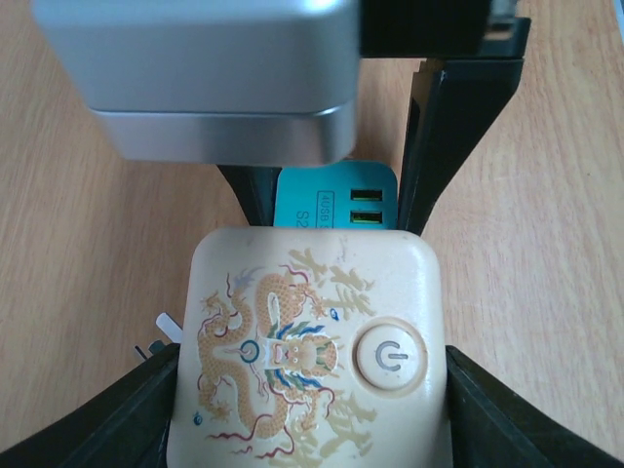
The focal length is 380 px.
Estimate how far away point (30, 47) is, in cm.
22.7
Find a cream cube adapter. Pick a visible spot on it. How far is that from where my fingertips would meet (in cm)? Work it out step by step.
Where the fingertips would meet: pixel (311, 366), depth ≈ 9.5 cm
Cream cube adapter: pixel (313, 366), depth ≈ 7.7 cm
Ahead = object depth - fingertip depth = 7.7 - 9.5 = -1.8 cm
Right of the fingertips ≈ 0.0 cm
Down from the fingertips ≈ -0.7 cm
Total distance = sqrt(ahead^2 + right^2 + down^2) = sqrt((-1.8)^2 + 0.0^2 + (-0.7)^2) = 1.9 cm
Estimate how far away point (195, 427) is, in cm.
7.4
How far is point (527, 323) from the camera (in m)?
0.163
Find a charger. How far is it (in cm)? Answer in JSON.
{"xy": [345, 194], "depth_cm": 15.3}
